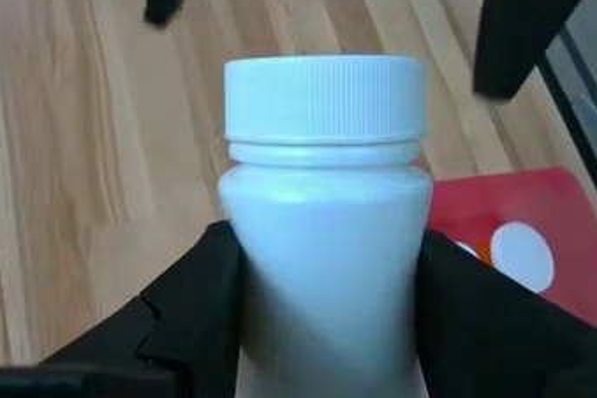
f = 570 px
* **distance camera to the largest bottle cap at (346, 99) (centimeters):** 8.9
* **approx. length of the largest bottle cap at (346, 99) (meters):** 0.033
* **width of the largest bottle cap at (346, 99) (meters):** 0.013
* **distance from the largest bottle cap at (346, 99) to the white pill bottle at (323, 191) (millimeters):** 15
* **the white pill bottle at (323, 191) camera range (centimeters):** 8.8
